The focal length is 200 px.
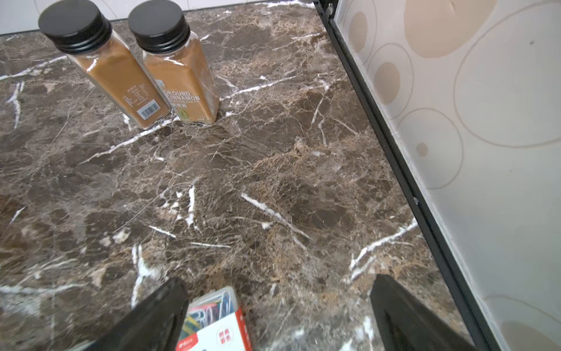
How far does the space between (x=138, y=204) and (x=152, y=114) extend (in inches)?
3.82

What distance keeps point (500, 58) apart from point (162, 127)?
1.138 feet

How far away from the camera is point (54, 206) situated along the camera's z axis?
203 mm

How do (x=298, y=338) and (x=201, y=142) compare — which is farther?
(x=201, y=142)

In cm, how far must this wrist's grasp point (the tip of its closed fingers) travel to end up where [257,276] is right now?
10.5

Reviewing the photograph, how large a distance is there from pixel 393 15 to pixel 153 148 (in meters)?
0.352

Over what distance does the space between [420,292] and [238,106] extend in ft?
0.909

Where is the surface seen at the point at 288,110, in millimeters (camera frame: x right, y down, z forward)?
(11, -78, 257)

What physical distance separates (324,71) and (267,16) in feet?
0.453

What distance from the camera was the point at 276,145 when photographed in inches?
9.38

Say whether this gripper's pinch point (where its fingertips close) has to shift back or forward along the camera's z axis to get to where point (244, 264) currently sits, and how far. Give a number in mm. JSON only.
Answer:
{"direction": "forward", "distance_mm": 98}

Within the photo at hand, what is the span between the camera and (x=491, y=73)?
0.592 ft

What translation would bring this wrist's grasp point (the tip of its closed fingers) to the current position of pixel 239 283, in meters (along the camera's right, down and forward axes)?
(-0.039, 0.046, 0.092)

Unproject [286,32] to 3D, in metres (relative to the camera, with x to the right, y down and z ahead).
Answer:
(0.011, -0.208, 0.308)

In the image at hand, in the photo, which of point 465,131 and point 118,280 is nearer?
point 118,280

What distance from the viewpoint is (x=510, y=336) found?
20.8cm

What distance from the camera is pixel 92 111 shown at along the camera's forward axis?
0.244m

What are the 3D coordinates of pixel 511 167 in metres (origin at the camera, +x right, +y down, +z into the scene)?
(0.213, -0.006, 0.180)

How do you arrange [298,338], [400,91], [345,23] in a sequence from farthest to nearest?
1. [345,23]
2. [400,91]
3. [298,338]

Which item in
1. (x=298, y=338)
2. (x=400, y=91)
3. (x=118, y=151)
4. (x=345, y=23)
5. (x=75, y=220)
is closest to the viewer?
(x=298, y=338)

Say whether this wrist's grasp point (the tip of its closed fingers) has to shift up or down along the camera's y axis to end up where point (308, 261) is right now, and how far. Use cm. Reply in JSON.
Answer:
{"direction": "down", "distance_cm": 3.0}

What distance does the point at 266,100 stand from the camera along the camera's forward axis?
0.261m

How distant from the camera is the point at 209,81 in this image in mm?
215

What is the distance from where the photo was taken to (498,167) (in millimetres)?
189

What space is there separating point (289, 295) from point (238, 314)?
4.9 cm

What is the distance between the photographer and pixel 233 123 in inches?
9.71

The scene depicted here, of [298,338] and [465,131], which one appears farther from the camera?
[465,131]
